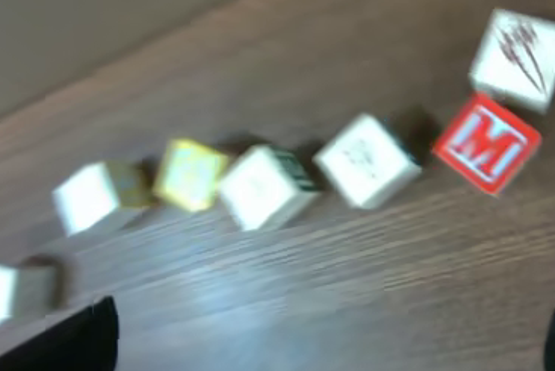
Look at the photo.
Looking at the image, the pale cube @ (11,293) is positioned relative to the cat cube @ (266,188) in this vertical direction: down.
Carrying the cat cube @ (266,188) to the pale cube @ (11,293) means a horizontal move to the left in the frame.
